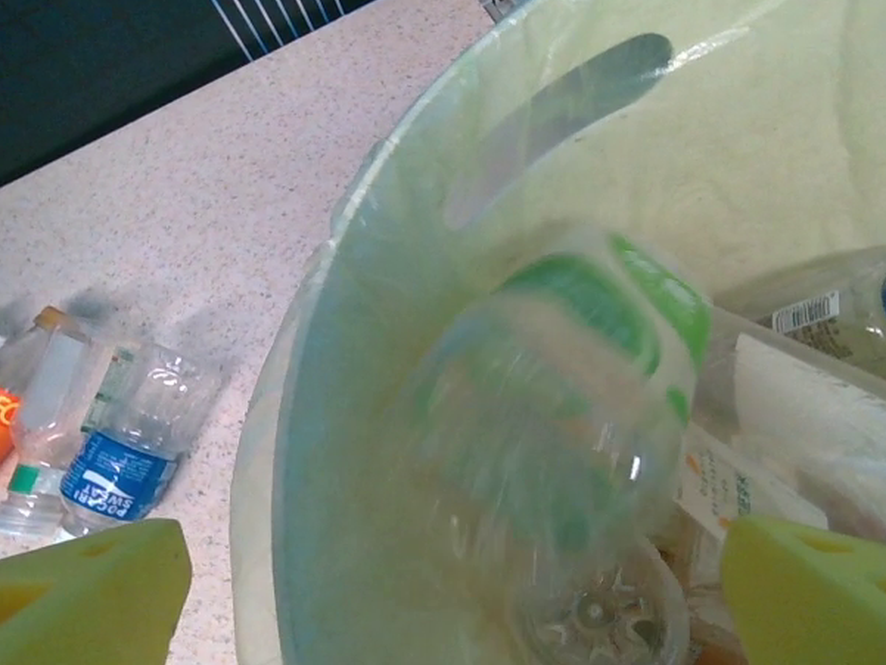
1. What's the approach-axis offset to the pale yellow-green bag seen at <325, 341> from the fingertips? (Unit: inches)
1.9 in
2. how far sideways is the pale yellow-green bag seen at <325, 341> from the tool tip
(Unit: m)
0.029 m left
